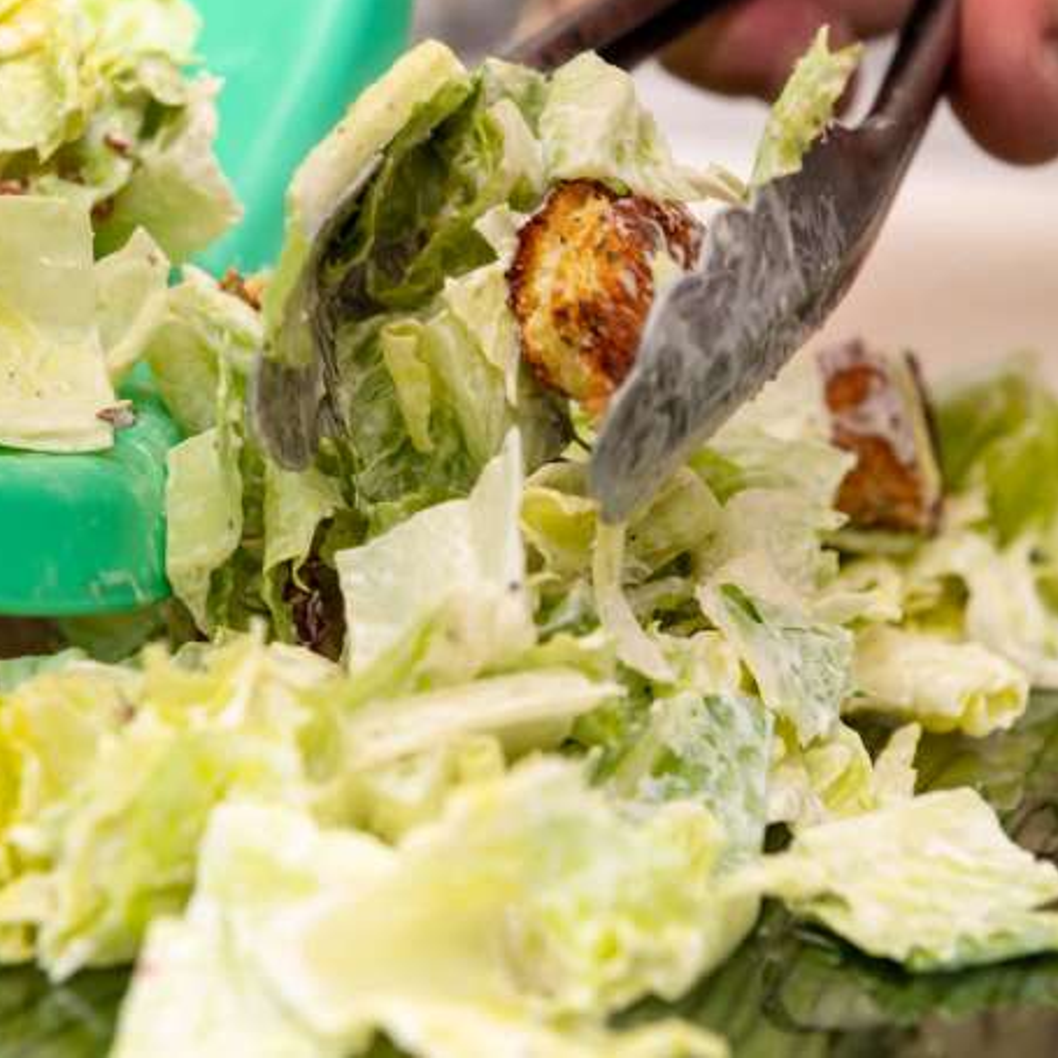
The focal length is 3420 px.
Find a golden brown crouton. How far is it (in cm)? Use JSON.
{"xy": [591, 284], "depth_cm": 47.6}
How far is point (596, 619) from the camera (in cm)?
47.0
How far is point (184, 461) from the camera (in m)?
0.49
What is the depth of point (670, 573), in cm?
51.2
